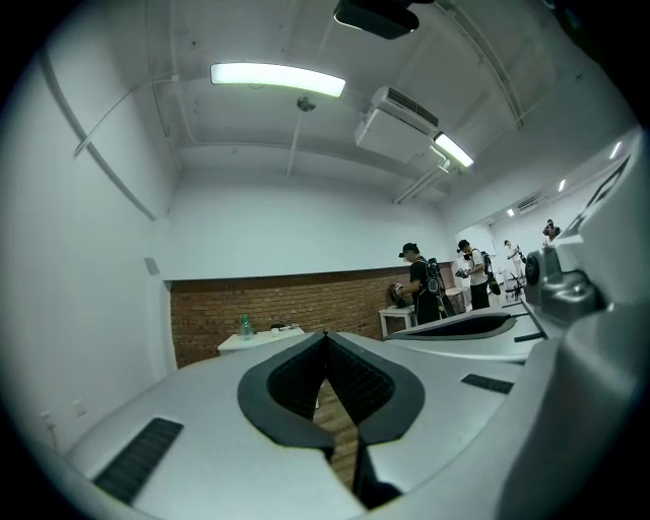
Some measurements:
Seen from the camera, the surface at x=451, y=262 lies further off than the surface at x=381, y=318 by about 1.2 meters.
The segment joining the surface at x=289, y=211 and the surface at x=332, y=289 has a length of 1.3 meters.
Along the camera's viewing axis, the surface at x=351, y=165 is 2.4 meters out.
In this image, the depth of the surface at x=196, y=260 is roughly 1.5 meters.
